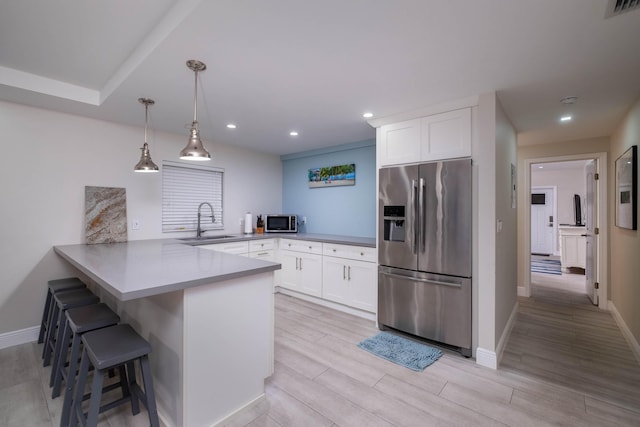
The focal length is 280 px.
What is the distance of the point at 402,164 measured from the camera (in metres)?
3.02

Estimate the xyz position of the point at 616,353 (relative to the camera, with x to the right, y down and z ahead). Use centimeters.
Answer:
(280, 132, 265)

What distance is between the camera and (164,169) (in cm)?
383

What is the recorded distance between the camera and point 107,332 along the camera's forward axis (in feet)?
5.57

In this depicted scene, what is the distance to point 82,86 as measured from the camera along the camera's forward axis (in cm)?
269

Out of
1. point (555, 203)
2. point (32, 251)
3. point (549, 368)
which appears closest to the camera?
point (549, 368)

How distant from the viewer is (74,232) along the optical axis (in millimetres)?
3084

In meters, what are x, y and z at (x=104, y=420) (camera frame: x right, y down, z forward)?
(-1.36, 1.31, 1.77)

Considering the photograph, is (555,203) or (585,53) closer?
(585,53)

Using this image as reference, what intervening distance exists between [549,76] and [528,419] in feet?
7.93

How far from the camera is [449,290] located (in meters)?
2.63

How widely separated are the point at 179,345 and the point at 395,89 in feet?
8.07

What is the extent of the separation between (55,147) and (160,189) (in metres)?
1.09

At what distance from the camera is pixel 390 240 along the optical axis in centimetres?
304

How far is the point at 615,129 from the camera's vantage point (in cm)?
351

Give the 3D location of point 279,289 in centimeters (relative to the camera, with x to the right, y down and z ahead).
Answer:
(-65, 122, 449)

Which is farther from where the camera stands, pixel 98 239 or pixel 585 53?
pixel 98 239

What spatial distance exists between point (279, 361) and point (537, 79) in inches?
123

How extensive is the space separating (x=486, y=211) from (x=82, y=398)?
125 inches

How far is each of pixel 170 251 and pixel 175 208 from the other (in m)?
1.47

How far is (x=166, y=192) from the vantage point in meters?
3.84

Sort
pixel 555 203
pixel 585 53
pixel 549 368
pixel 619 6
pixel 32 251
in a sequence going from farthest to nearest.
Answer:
pixel 555 203 > pixel 32 251 > pixel 549 368 > pixel 585 53 > pixel 619 6

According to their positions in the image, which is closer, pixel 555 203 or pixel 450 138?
pixel 450 138
